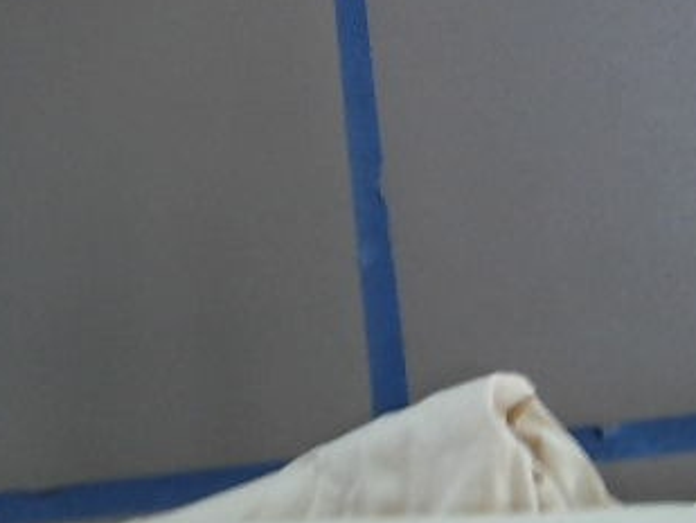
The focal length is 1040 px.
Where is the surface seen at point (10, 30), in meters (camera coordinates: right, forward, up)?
(-0.106, 0.337, 0.073)

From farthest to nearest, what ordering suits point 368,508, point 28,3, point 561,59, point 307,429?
1. point 28,3
2. point 561,59
3. point 307,429
4. point 368,508

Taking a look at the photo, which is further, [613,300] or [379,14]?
[379,14]

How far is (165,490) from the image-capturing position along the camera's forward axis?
261 mm

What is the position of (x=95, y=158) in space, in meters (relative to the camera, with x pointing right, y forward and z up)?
(-0.074, 0.311, 0.030)

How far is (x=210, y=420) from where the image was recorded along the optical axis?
267mm

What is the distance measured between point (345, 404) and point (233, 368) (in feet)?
0.105

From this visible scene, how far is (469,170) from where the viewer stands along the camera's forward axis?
0.964ft

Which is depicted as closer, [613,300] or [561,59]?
[613,300]

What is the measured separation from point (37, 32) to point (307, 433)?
16.2 centimetres

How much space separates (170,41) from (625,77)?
139 millimetres

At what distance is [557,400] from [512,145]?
3.08 inches

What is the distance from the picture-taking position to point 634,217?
27.9 centimetres

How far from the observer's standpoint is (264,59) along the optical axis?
320 millimetres

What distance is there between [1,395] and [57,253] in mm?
43

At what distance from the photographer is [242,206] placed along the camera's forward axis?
29.8 centimetres

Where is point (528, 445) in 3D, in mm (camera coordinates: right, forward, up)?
(42, 240, -43)

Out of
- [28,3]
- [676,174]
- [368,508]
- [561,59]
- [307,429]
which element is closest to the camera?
[368,508]

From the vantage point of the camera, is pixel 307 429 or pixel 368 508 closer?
pixel 368 508

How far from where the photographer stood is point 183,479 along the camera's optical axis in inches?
10.30

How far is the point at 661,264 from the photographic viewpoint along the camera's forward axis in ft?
0.891

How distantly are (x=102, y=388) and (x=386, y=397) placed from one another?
75mm

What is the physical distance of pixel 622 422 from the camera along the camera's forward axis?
0.826 ft
